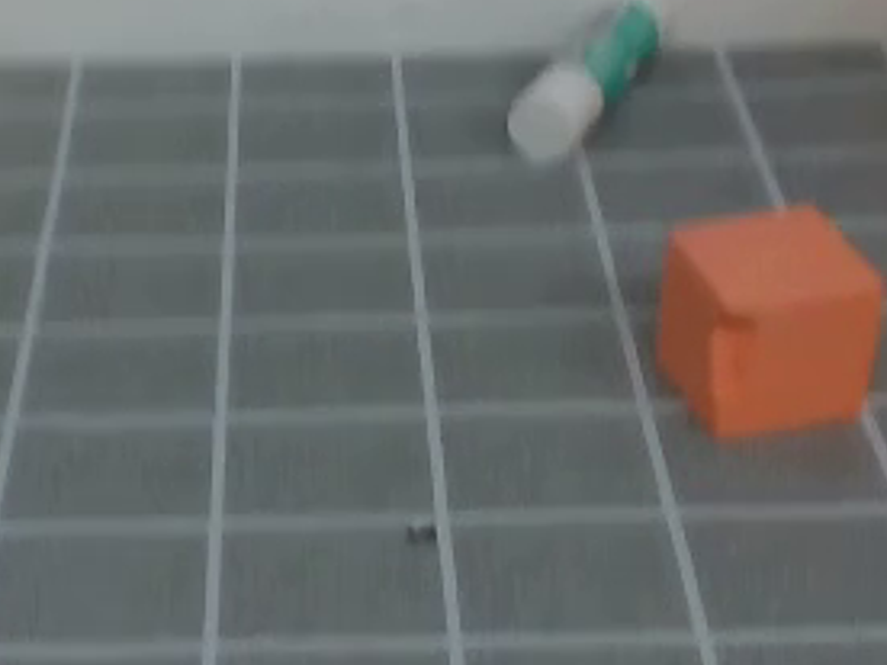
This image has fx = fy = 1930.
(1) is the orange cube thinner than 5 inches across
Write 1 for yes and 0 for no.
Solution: 1
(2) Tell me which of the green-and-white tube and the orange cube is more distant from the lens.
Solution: green-and-white tube
